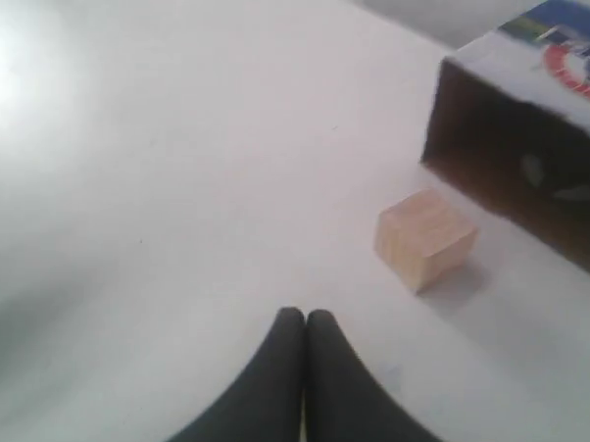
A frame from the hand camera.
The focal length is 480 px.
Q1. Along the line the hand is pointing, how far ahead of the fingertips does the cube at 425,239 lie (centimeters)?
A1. About 27.3 cm, forward only.

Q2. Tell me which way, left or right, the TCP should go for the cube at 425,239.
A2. For the cube at 425,239, it's right.

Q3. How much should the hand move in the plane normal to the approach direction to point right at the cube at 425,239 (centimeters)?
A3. Shift 10.5 cm right and 9.0 cm down.

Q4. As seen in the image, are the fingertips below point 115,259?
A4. Yes.

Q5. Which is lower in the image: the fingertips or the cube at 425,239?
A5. In the image, the fingertips appear lower than the cube at 425,239.

